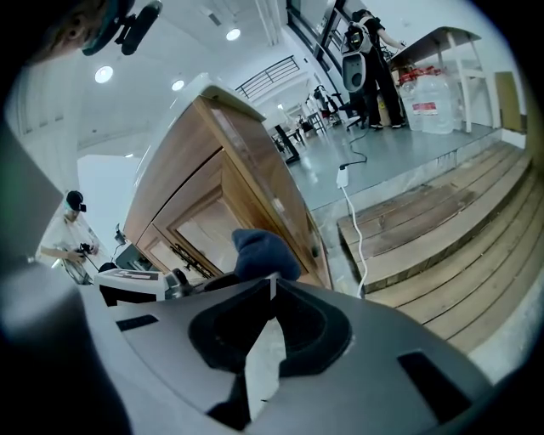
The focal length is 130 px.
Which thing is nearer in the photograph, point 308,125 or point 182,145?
point 182,145

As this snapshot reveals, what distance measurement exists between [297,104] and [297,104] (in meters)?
0.04

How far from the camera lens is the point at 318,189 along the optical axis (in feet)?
2.48

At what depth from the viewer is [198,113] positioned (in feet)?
0.40

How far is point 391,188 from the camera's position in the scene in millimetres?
479

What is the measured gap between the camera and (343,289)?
499 mm

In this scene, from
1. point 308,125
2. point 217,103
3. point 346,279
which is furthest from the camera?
point 308,125

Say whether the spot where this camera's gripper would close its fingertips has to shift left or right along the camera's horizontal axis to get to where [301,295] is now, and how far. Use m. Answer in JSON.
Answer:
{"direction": "right", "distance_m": 0.026}

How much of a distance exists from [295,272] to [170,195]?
24.4cm

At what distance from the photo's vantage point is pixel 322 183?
31.07 inches

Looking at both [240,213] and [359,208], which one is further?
[359,208]

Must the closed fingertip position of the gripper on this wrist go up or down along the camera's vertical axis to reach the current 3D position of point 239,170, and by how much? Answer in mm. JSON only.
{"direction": "up", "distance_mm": 113}

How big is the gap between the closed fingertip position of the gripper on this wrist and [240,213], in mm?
117

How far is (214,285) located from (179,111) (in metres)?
0.23

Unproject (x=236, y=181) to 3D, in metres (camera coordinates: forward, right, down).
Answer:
(0.165, -0.049, -0.049)

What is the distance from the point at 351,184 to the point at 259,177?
23.86 inches

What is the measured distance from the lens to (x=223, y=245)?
0.26 m

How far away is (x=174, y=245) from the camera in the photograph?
0.28 meters

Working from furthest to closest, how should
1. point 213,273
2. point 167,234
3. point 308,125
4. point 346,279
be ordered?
point 308,125 > point 346,279 > point 213,273 > point 167,234

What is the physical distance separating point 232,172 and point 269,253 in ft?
0.37

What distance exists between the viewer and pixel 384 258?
34.5 cm

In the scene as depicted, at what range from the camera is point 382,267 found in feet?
1.08

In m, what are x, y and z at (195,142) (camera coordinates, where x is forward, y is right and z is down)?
(0.141, -0.103, -0.100)

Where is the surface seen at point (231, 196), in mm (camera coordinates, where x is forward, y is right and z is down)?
(181, -60, -31)

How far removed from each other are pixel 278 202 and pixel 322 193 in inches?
22.73

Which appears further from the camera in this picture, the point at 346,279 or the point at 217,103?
the point at 346,279

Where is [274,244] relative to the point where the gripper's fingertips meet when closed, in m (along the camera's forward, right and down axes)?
(0.052, 0.008, -0.020)
